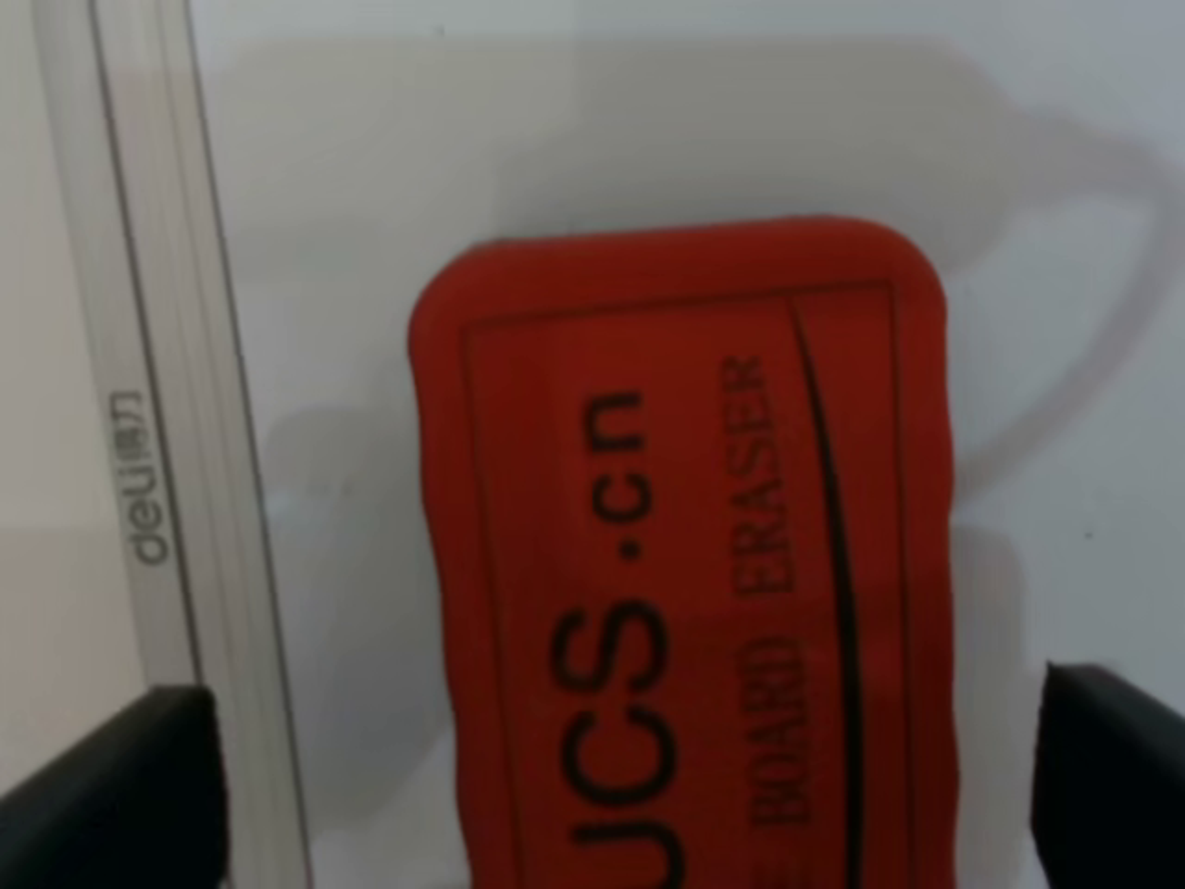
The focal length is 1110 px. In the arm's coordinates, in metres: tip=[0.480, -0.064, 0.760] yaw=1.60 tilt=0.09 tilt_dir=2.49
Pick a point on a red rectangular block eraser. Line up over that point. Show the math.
Red rectangular block eraser: pixel (686, 558)
Spot straight below the gripper: (630, 723)
Offset right in the image ≈ 0.006 m
Offset up in the image ≈ 0.019 m
Image right, in the arm's axes = (cos(yaw), sin(yaw)) = (cos(1.60), sin(1.60)) = (-0.029, 1.000)
Image up, in the arm's axes = (-sin(yaw), cos(yaw)) = (-1.000, -0.029)
Move = offset right * image right + offset up * image up = 0.006 * (-0.029, 1.000) + 0.019 * (-1.000, -0.029) = (-0.019, 0.005) m
Goal = tip + move = (0.480, -0.064) + (-0.019, 0.005) = (0.461, -0.059) m
Length of the move = sqrt((-0.019)^2 + 0.005^2) = 0.01965 m
Already lined up (within 0.02 m)? 0.01965 < 0.02, so yes
